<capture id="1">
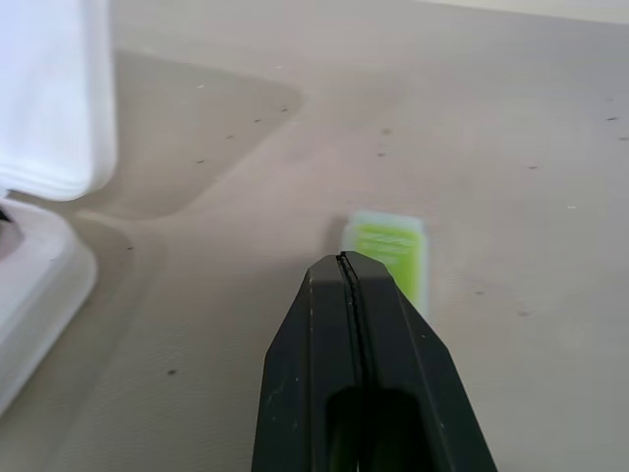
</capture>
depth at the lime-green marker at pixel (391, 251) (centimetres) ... 12.3
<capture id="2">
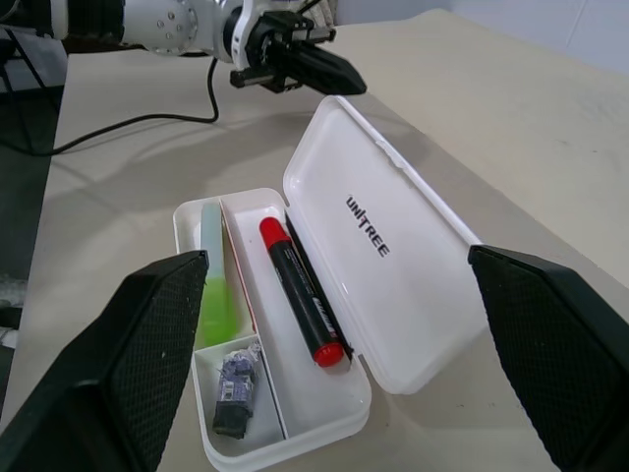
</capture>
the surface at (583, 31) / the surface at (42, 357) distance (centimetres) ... 77.0
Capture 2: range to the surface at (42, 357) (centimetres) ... 22.8
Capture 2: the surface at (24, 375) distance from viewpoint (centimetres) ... 22.0
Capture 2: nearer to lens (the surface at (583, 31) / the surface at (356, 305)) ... surface at (356, 305)
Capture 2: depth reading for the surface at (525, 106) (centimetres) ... 47.7
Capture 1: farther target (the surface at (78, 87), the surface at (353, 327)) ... surface at (78, 87)
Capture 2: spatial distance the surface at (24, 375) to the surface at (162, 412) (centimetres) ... 20.7
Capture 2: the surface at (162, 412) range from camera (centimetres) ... 7.1
